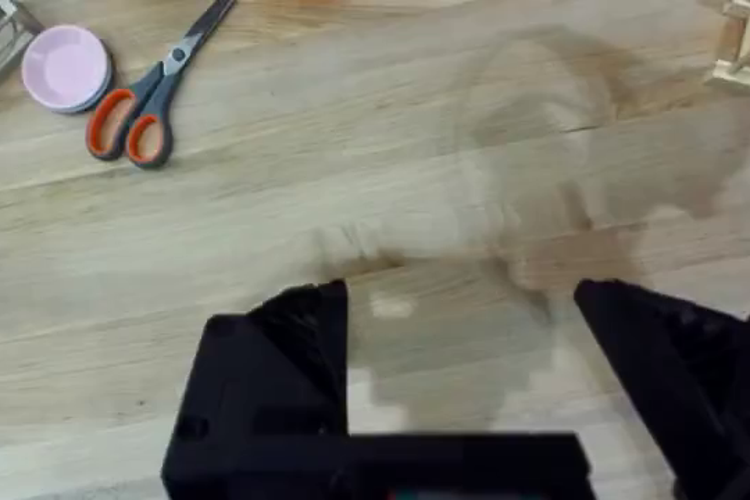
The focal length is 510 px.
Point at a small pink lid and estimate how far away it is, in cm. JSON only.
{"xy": [64, 65], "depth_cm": 46.7}
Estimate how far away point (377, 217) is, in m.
0.45
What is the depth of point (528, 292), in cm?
43.4
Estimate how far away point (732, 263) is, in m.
0.43
